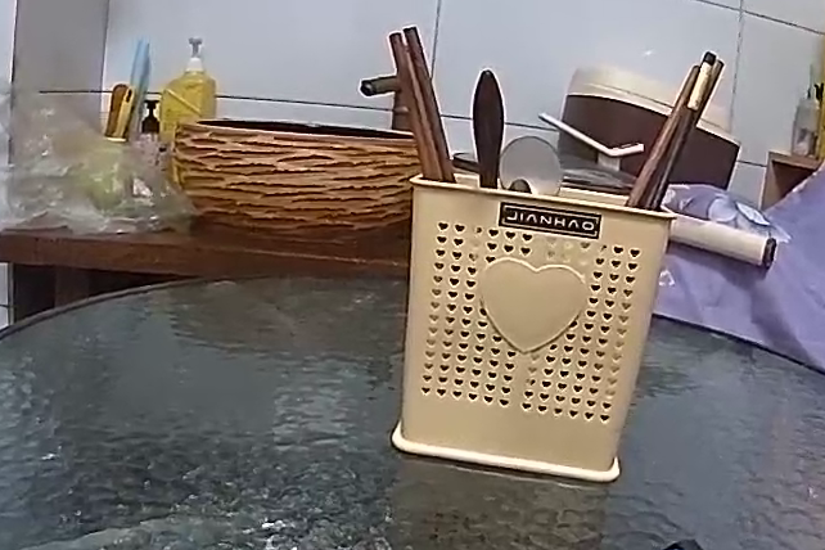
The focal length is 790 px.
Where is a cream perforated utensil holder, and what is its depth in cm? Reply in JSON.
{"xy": [531, 300], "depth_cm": 41.0}
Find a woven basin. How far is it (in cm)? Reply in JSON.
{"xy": [282, 177], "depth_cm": 98.0}
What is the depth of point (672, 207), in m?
1.02
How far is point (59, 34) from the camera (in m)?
1.11
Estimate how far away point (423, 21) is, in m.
1.33
